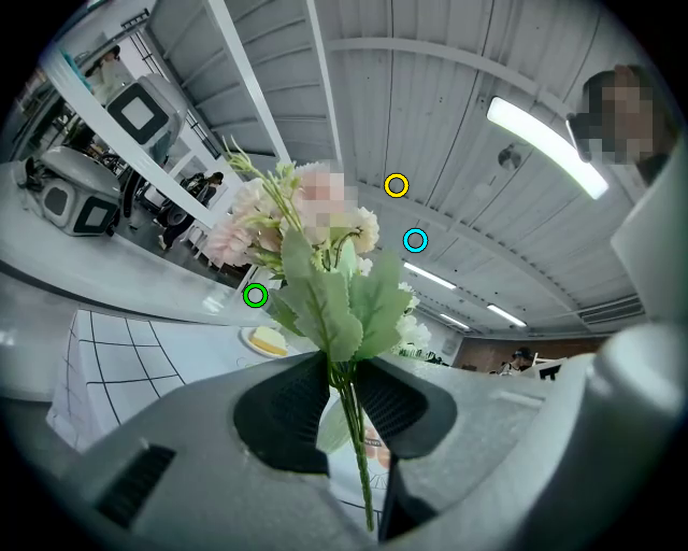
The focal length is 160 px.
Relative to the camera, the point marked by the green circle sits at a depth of 1.6 m.
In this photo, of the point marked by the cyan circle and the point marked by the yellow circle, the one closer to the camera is the point marked by the yellow circle.
